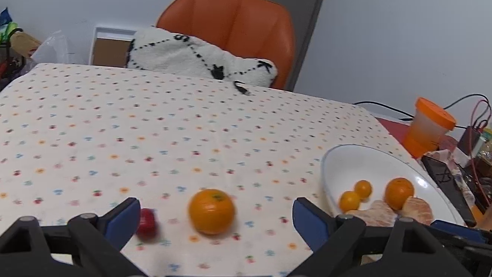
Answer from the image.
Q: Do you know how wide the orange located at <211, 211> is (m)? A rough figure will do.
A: 0.04 m
